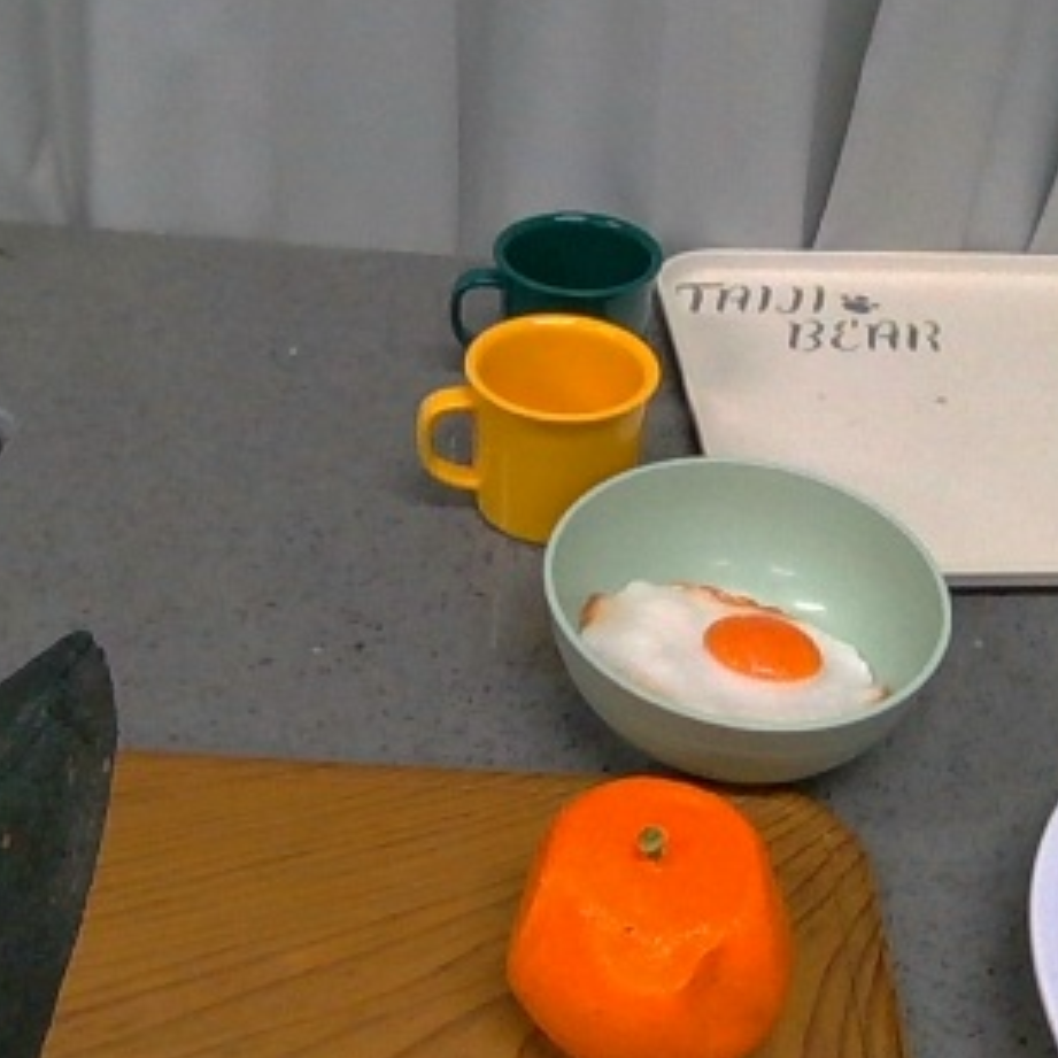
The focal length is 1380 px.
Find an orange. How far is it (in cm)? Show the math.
Location: (646, 956)
Edges: (520, 899), (791, 966)
Span in pixels = sqrt((791 - 520)^2 + (966 - 899)^2) = 279 px
Real span ≈ 6.9 cm
Distance = focal length * real span / span in pixels = 1380 * 6.9 / 279 = 34.1 cm
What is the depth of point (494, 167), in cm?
74.6
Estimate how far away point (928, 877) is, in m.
0.433
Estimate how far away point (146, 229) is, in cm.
78.2
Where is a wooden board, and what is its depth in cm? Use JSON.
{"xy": [294, 1049], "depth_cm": 35.9}
